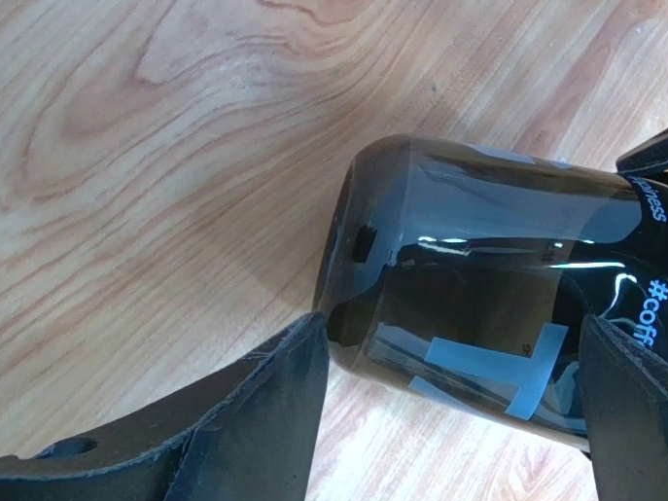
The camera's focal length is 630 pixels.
Between the spot at (291, 241) and the spot at (539, 363), which is further from where the shot was taken? Return JSON.
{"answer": "spot at (291, 241)"}

I'd like the distance from the camera to the spot at (37, 157). Measure in cm. Return JSON.
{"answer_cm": 16.7}

Say which is nearer to the lens: the spot at (561, 433) or the spot at (577, 17). Return JSON.
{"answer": "spot at (561, 433)"}

What is the distance between the camera and the spot at (4, 264)? Measure in cm. Return JSON.
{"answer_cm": 16.7}

What's the camera's distance to the spot at (393, 148)? Measure in cm. Return JSON.
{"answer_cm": 15.6}

What distance separates the spot at (539, 363) from the spot at (561, 433)? Measure in cm. Return JSON.
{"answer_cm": 2.5}

